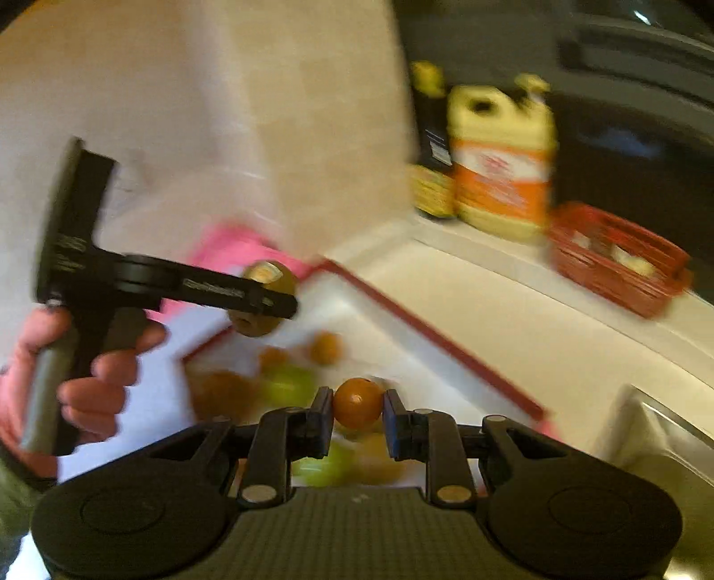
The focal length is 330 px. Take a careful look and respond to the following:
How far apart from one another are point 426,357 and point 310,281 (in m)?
0.175

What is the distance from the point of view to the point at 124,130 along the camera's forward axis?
38.5cm

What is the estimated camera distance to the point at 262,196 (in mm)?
451

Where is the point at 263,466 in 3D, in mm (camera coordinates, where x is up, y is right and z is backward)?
(-33, -20, -65)

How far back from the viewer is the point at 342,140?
1.449 ft

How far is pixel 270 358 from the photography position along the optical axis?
1.168ft

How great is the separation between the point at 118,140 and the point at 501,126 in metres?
0.592

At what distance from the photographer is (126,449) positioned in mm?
322

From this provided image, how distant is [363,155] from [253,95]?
0.197m

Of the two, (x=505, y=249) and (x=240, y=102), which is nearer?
(x=240, y=102)

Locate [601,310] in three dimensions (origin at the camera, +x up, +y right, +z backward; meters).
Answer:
(0.005, 0.327, -0.359)

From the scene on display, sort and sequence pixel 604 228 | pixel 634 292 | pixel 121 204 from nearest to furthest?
pixel 634 292 → pixel 604 228 → pixel 121 204

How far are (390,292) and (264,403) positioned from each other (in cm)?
25.8

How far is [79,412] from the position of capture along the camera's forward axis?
0.474 ft

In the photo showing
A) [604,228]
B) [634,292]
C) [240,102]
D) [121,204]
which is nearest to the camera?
[634,292]

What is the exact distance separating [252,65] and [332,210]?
9.89 inches

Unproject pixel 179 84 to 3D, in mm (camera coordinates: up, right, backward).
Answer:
(389, -304, -404)

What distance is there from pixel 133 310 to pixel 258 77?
33.2cm

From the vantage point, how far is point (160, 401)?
377 mm

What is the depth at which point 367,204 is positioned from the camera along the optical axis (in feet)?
1.714

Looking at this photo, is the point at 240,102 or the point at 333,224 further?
the point at 333,224

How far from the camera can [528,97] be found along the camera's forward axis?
0.341 m
